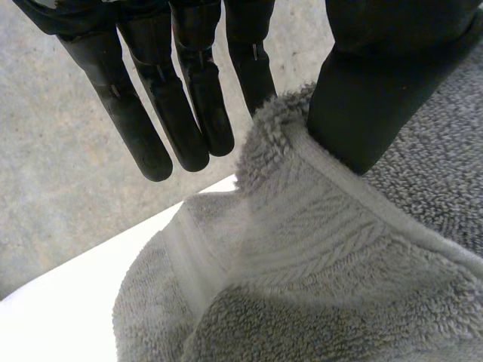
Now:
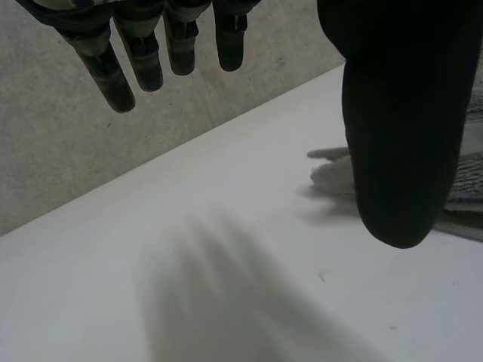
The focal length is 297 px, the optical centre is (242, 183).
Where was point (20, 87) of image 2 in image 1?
[77, 121]
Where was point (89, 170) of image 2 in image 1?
[137, 202]
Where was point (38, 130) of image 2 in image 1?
[91, 163]
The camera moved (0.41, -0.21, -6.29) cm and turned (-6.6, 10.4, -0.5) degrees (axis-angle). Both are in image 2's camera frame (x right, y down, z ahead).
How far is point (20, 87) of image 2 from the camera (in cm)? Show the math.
Match in image 1: (77, 121)
Lens distortion: small
With the camera's turn undone = (77, 121) rotated by (6.6, -10.4, 0.5) degrees = (-9, 71)
Parallax in x = -9 - 20 = -29 px
Pixels from centre = -9 - 242 = -251 px
Depth = (focal length · move right - pixels from centre · move ahead) / parallax = (297 · 0.41 - (-251) · (-6.29)) / (-29) = (121.77 - 1578.79) / (-29) = -1457.02 / (-29) = 50.2 cm
